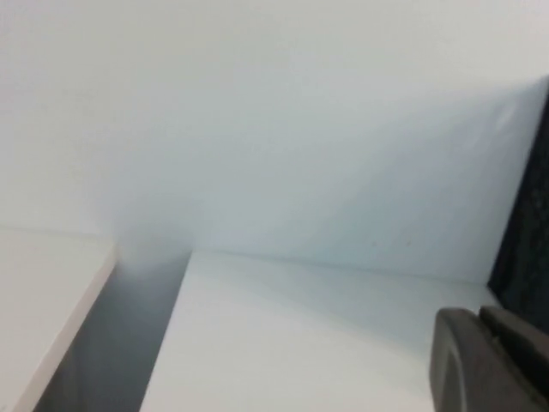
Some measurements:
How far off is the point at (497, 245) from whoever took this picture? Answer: roughly 24.7 inches
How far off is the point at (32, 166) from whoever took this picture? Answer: roughly 23.2 inches
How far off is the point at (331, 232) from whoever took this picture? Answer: roughly 24.5 inches
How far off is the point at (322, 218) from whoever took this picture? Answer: roughly 24.2 inches
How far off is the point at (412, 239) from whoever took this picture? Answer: roughly 24.6 inches
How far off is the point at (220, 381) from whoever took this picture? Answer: roughly 17.7 inches
